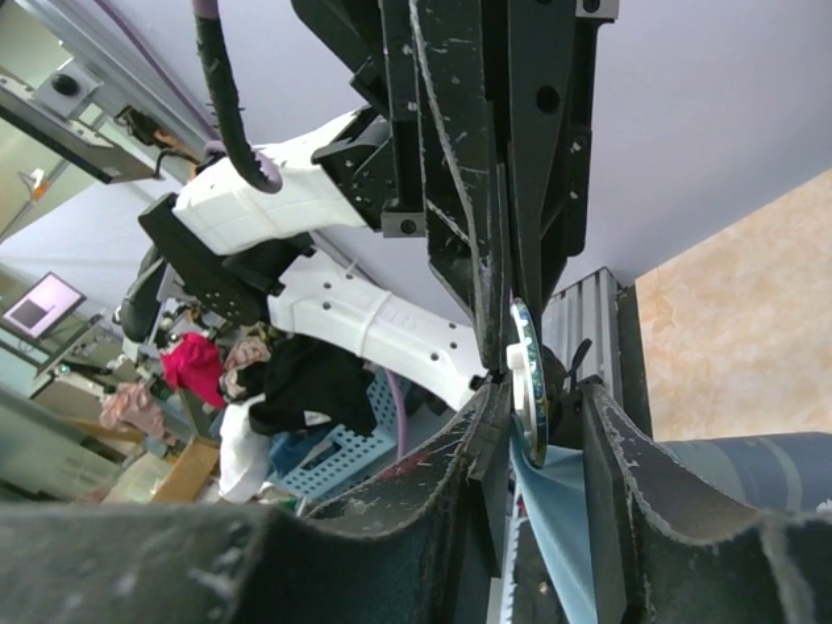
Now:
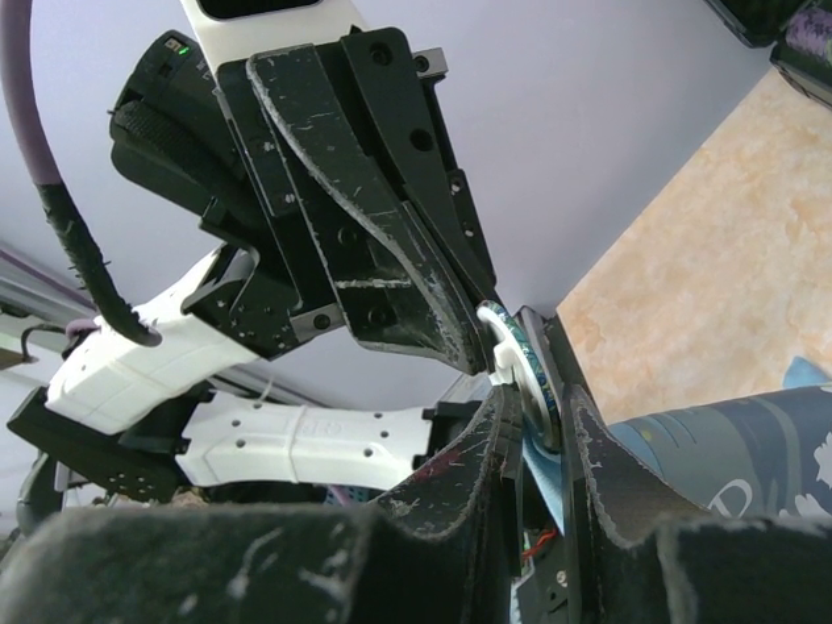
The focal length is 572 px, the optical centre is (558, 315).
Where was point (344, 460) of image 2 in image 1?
[410, 355]
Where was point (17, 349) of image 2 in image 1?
[152, 165]
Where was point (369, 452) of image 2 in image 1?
[435, 356]
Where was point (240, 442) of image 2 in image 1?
[326, 305]
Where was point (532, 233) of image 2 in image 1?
[636, 201]
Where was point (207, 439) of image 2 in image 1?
[299, 290]
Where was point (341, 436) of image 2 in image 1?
[415, 332]
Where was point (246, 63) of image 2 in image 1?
out of view
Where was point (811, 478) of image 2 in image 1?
out of view
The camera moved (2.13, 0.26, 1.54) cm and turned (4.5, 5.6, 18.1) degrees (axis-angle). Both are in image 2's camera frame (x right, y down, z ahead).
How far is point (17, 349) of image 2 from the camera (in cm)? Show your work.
In image 1: (152, 165)
Lens distortion: too large to triangulate
Estimated depth ≈ 68.0 cm
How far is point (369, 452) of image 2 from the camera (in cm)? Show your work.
In image 1: (435, 356)
Lens distortion: small
Corrected for the turn = (435, 356) rotated by (-4.5, -5.6, -18.1) degrees = (401, 449)
Parallax in x = 401 - 369 = 32 px
Pixels from centre = 401 - 558 = -157 px
Depth = (focal length · move right - pixels from centre · move ahead) / parallax = (572 · 2.13 - (-157) · 1.54) / 32 = (1218.36 - (-241.78)) / 32 = 1460.14 / 32 = 45.6 cm
